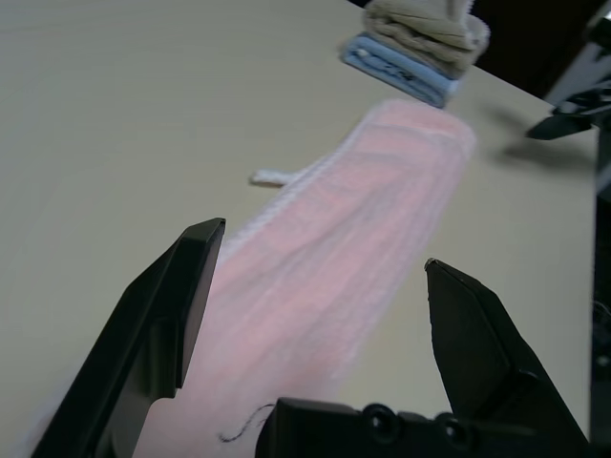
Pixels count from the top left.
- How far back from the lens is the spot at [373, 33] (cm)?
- Around 46.4 cm
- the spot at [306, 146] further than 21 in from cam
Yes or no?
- No
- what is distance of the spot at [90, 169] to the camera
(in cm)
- Around 29.5 cm
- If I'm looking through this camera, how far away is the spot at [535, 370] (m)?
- Around 0.079 m
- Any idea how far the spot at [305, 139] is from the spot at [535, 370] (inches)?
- Around 12.7 in
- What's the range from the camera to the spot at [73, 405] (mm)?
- Around 63 mm
